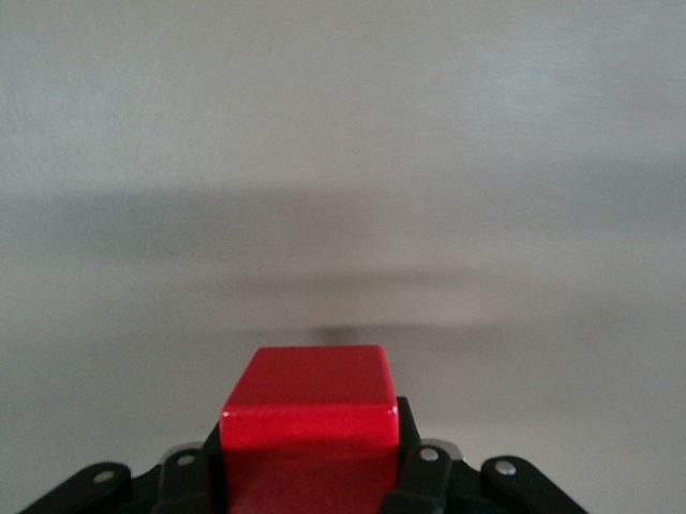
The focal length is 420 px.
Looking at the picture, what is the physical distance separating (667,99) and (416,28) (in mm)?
100

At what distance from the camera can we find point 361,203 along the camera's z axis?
0.560 ft

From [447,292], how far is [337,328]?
5.1 cm

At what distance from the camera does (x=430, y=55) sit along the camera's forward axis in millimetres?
156

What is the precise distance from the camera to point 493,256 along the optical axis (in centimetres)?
17.5

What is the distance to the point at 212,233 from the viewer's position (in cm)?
17.5

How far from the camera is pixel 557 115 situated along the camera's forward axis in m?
0.160

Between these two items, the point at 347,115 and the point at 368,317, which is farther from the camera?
the point at 368,317

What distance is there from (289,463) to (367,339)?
7.8 cm

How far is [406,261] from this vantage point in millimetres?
177

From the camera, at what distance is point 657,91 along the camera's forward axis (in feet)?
0.517

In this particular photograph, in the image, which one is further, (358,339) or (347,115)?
(358,339)

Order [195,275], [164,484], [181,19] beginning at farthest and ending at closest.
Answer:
[195,275]
[181,19]
[164,484]

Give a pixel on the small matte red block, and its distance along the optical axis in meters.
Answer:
(311, 412), 0.115 meters

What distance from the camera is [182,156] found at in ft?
0.549

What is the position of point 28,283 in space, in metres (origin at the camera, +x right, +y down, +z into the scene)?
(-0.141, 0.010, 0.183)

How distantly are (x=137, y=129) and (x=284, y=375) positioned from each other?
0.374 ft

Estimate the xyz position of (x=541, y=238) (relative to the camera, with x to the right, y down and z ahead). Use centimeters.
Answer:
(8.2, -1.0, 17.3)
